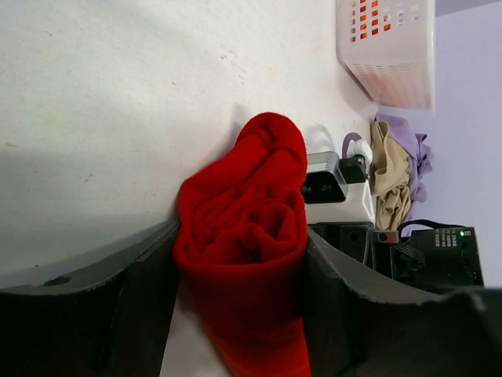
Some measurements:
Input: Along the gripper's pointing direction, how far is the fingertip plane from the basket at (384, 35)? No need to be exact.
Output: 27 cm.
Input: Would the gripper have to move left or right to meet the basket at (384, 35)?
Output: Right.
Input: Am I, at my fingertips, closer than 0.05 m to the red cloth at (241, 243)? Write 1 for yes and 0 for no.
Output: 1
